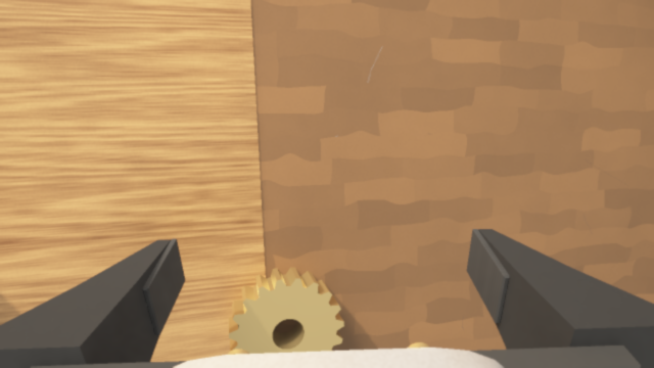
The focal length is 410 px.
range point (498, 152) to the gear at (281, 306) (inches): 4.7
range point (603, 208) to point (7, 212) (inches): 10.4
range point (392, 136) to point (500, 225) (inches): 2.8
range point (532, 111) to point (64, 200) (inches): 7.9
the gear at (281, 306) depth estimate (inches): 6.3
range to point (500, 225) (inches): 7.7
